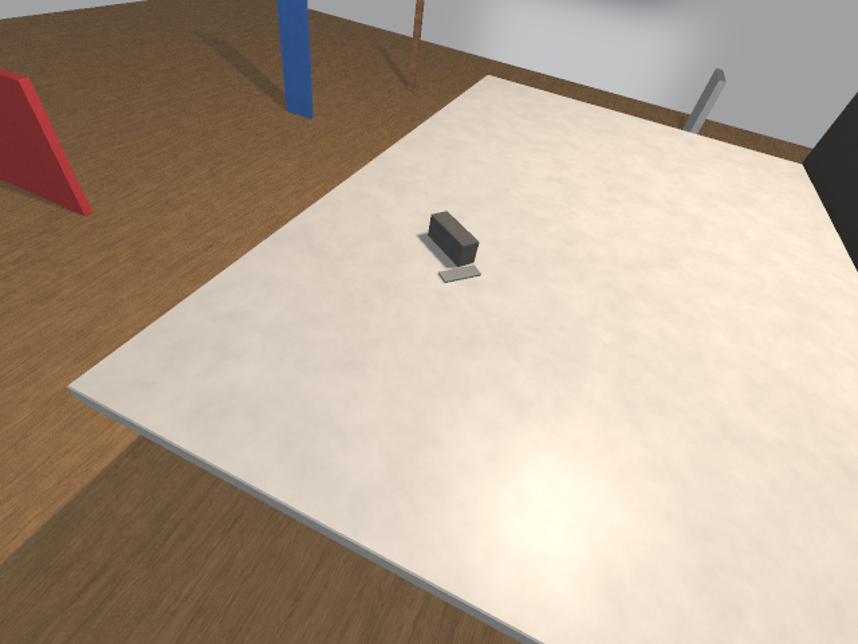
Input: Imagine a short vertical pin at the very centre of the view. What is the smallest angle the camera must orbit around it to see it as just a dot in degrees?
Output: 45
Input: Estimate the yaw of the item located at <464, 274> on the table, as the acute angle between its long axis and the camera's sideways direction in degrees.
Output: 25
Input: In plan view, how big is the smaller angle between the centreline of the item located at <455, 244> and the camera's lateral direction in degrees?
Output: 58
